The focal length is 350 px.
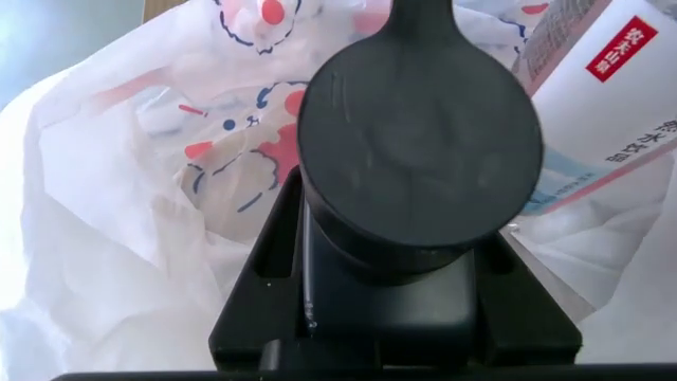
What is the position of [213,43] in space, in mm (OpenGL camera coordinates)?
(-53, 61, -143)

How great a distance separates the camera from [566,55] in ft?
0.286

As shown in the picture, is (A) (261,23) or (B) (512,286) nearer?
(B) (512,286)

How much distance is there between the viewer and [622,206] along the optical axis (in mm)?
171

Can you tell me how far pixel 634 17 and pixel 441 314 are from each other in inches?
2.89

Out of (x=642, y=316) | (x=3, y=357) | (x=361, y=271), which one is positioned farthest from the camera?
(x=642, y=316)

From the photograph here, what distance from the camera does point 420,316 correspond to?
69mm

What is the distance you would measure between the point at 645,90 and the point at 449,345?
0.076 m

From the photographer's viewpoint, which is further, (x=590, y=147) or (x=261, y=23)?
(x=261, y=23)

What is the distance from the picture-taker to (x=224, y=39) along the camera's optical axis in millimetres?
146

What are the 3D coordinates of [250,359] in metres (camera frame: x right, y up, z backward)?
(-0.017, -0.033, -0.067)

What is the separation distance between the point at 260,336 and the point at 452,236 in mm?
44

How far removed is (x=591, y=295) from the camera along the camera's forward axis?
6.48 inches

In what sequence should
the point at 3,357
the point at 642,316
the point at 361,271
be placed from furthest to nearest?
the point at 642,316 > the point at 3,357 > the point at 361,271

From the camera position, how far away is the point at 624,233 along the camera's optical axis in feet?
0.547

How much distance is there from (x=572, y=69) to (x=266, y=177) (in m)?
0.166

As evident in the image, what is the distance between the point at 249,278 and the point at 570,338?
0.225 feet

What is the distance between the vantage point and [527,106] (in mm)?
51

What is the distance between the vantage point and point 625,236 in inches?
6.52

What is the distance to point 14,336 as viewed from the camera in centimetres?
9.9

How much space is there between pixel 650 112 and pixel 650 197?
106 millimetres

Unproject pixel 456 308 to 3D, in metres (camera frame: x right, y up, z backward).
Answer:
(0.024, -0.024, -0.070)

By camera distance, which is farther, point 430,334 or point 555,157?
point 555,157
